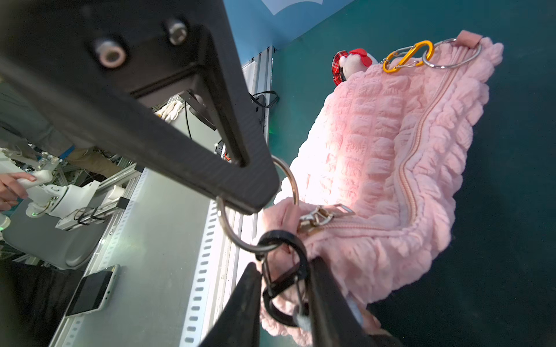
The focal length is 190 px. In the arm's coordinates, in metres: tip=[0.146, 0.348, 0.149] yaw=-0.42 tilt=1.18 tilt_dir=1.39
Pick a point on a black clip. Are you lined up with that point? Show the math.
Black clip: at (281, 233)
Spot straight below the gripper: (288, 278)
Offset right in the image ≈ 0.009 m (measured parallel to the ground, though from here the point appears left of the landing spot)
Offset up in the image ≈ 0.012 m
Image right, in the arm's axes = (cos(yaw), sin(yaw)) = (cos(-0.42), sin(-0.42)) = (0.913, -0.408)
Image up, in the arm's axes = (-sin(yaw), cos(yaw)) = (0.408, 0.913)
Move = offset right * image right + offset up * image up = 0.009 * (0.913, -0.408) + 0.012 * (0.408, 0.913) = (0.013, 0.007) m
Goal = tip + move = (0.146, 0.348) + (0.013, 0.007) = (0.159, 0.355) m
Length of the move = sqrt(0.013^2 + 0.007^2) = 0.015 m
Lined up (within 0.02 m)? 0.015 < 0.02, so yes
